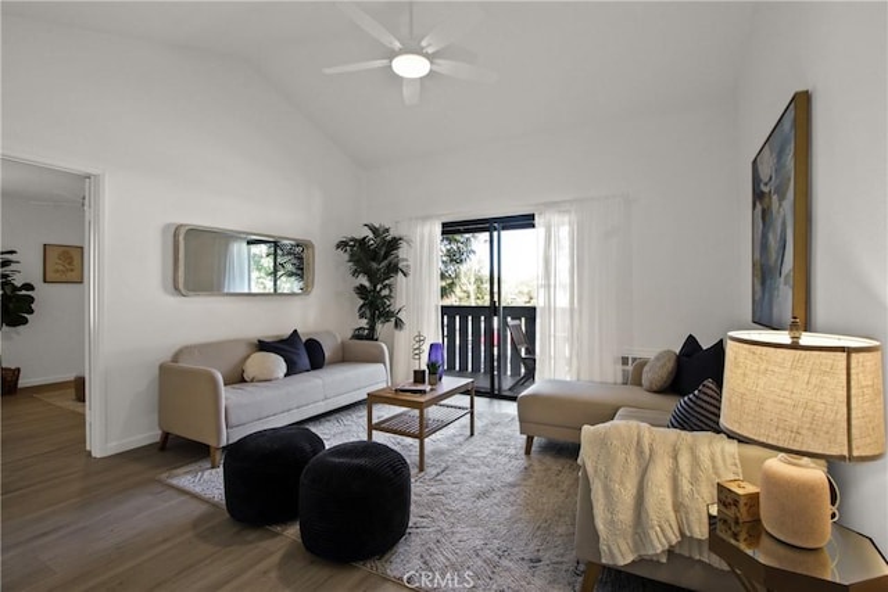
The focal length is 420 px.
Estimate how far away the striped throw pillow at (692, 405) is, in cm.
172.2
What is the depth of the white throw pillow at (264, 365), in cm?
358.6
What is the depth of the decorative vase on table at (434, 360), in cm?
342.6
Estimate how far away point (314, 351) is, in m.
4.129
